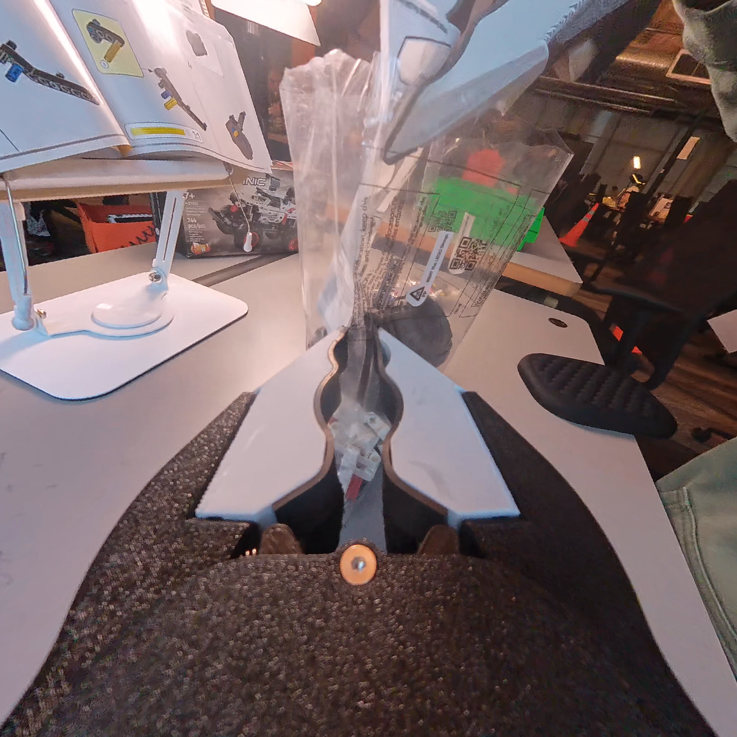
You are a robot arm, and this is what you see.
Figure out the depth difference between the surface at <68, 385> and the closer surface at <323, 431>
(1) 29.1 centimeters
(2) 18.2 centimeters
=> 2
How far does the surface at <152, 313> lie from the point of view of this shot?
(1) 17.0 centimeters
(2) 35.9 centimeters
(3) 75.7 centimeters
(4) 8.1 centimeters
=> 2
Would the surface at <273, 352> be farther from the viewpoint than the surface at <385, 140>?
(1) No
(2) Yes
=> 2
Which is closer: the surface at <610, 286>, the surface at <608, 446>?
(1) the surface at <608, 446>
(2) the surface at <610, 286>
=> 1
What distance is there between the surface at <273, 352> and the surface at <68, 385>?
(1) 8.1 centimeters
(2) 17.6 centimeters
(3) 3.8 centimeters
=> 2
Find the distance between the surface at <610, 286> and the surface at <385, 140>.
(1) 218.7 centimeters
(2) 105.7 centimeters
=> 2
